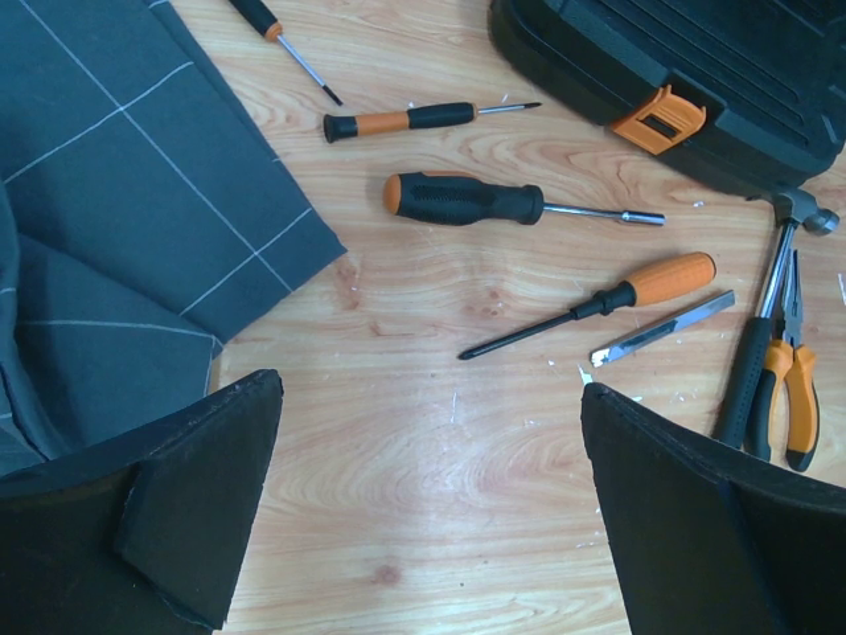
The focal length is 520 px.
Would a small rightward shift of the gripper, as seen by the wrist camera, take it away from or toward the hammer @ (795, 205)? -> toward
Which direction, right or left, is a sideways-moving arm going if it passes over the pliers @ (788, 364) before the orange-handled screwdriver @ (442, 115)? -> left
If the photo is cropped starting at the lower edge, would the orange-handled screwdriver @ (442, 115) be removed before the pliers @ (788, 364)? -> no
